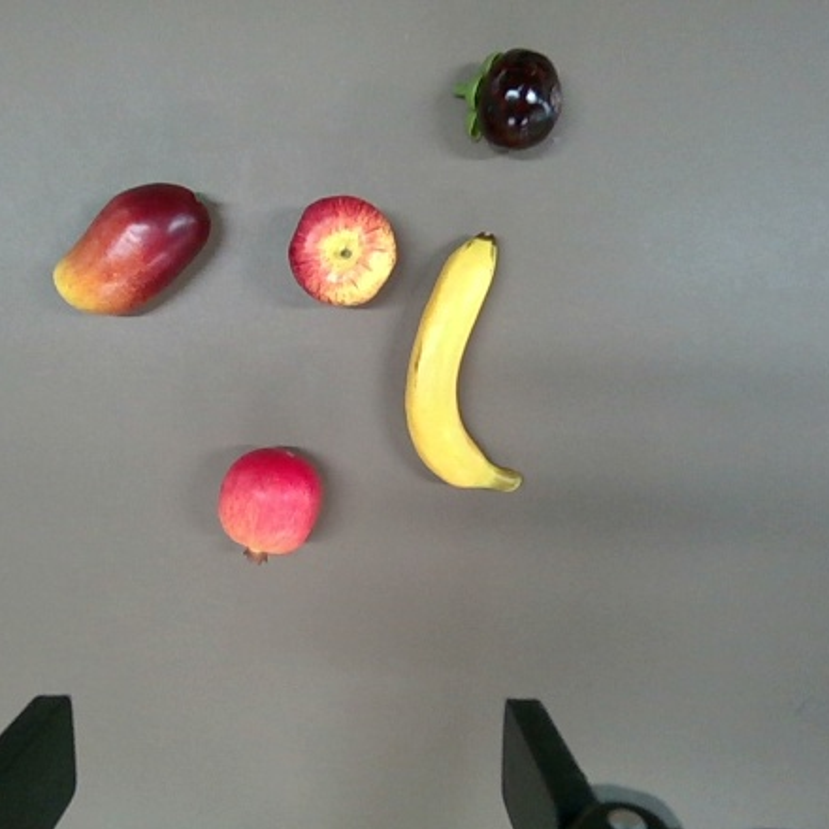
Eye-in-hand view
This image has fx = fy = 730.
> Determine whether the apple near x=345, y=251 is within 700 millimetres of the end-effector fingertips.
yes
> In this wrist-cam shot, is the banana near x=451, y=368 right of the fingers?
yes
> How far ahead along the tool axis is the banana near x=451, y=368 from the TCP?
37.2 centimetres
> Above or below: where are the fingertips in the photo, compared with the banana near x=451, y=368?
below
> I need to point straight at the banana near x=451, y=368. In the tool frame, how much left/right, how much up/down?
right: 9.4 centimetres and up: 9.6 centimetres
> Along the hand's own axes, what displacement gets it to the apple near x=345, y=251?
right: 1.7 centimetres, up: 17.2 centimetres and forward: 33.6 centimetres
